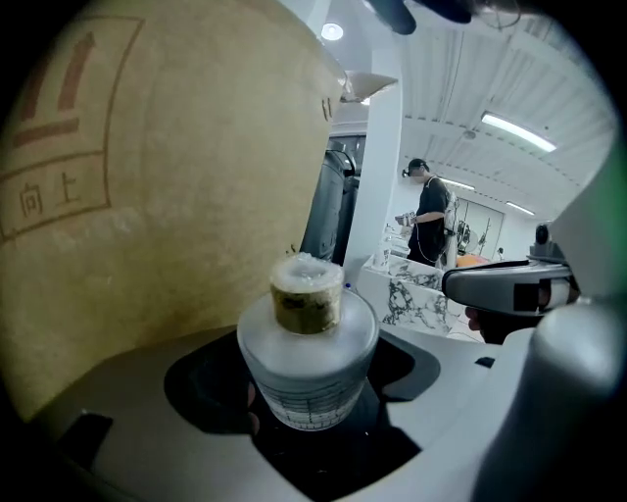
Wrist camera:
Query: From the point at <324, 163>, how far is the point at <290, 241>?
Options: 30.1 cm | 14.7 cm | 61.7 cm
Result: 61.7 cm
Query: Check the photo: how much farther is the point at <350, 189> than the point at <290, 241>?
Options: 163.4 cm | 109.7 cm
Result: 109.7 cm
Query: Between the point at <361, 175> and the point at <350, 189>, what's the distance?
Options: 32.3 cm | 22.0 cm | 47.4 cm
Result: 22.0 cm
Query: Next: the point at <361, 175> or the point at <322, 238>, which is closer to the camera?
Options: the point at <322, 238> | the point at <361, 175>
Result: the point at <322, 238>
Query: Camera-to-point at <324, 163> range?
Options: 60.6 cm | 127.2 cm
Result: 60.6 cm
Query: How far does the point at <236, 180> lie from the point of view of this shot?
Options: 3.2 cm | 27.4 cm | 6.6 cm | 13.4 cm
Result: 6.6 cm
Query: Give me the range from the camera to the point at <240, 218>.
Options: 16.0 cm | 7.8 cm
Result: 7.8 cm
